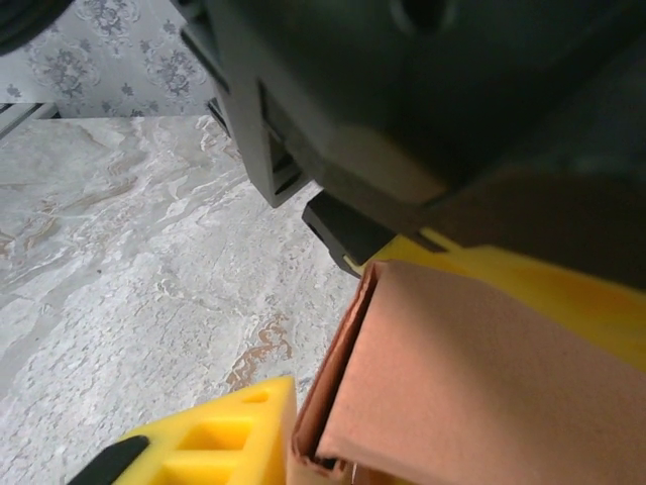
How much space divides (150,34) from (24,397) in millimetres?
383

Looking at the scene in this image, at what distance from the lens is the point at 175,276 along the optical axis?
8.52 inches

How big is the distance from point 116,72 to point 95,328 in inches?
13.74

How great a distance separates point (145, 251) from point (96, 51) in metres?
0.301

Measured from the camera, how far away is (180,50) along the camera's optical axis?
420 mm

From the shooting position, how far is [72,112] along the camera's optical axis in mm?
440

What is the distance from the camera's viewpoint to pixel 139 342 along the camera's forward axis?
179 mm

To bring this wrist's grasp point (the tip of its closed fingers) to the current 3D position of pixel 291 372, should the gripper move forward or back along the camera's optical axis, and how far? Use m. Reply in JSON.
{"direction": "forward", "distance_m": 0.077}

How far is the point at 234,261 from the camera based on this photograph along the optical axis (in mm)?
229

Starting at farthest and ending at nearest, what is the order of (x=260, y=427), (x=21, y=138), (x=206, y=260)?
(x=21, y=138), (x=206, y=260), (x=260, y=427)

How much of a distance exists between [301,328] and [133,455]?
0.435 ft

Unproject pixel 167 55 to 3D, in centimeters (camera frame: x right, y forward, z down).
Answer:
(-17.0, 42.2, -20.3)

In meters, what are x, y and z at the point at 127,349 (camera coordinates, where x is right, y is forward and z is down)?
(-0.088, 0.176, 0.048)

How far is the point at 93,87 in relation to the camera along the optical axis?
428 millimetres

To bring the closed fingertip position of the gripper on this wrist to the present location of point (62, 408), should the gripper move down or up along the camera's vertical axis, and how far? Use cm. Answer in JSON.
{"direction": "down", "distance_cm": 2.9}

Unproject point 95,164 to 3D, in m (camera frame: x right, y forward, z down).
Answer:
(-0.188, 0.322, -0.065)

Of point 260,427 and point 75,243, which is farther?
point 75,243

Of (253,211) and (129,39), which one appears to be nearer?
(253,211)

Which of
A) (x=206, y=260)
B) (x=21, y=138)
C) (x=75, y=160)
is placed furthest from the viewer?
(x=21, y=138)

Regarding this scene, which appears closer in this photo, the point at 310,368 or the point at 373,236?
the point at 373,236

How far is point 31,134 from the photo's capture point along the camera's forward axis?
1.202 ft

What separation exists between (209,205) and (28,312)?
12.3cm

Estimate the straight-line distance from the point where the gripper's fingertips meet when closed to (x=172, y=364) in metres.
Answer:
0.104

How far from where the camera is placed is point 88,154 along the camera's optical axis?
337 mm

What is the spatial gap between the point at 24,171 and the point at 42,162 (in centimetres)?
1.8

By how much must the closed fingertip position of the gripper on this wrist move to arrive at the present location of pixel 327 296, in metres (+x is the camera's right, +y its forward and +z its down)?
(0.001, 0.116, -0.007)

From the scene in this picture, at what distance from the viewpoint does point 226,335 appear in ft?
0.606
